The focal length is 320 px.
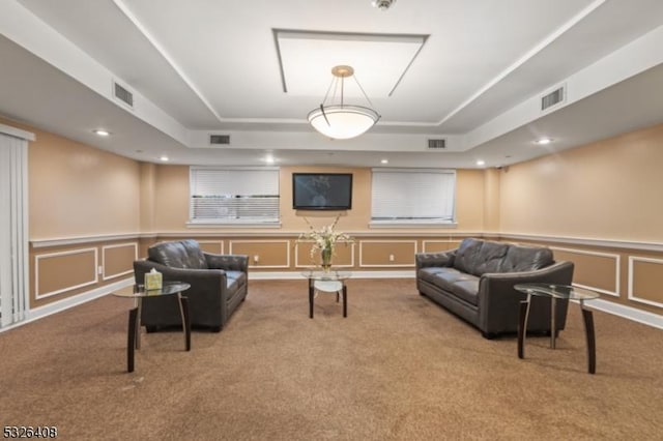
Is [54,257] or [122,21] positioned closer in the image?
[122,21]

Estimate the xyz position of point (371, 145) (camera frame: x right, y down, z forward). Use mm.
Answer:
(649, -1222, 5141)

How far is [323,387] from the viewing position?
2.34 meters

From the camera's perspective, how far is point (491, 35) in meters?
2.48

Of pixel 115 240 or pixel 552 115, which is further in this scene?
pixel 115 240

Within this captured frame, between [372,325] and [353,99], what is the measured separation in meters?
2.69

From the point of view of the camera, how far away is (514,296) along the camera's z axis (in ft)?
10.6

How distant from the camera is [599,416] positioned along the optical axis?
200cm

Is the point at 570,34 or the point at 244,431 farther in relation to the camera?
the point at 570,34

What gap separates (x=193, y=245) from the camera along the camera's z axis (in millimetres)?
4445

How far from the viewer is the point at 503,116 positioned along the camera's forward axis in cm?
410

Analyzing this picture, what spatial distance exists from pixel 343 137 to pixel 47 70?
2.40 meters

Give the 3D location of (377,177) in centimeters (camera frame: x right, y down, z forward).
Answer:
(97, -91, 665)

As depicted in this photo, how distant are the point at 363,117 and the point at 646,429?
291 cm

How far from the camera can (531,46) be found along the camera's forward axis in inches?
102

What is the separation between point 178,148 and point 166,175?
65.6 inches

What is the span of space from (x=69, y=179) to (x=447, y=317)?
5424 mm

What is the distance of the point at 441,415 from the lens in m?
2.02

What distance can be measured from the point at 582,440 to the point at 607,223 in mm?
3672

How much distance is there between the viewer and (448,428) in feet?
6.24

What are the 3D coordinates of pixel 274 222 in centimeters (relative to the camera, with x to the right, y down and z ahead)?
(-118, 3, 649)

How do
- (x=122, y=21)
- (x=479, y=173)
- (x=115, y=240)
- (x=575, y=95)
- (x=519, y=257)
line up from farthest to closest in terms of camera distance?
(x=479, y=173) → (x=115, y=240) → (x=519, y=257) → (x=575, y=95) → (x=122, y=21)

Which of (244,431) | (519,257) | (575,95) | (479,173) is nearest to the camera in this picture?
(244,431)
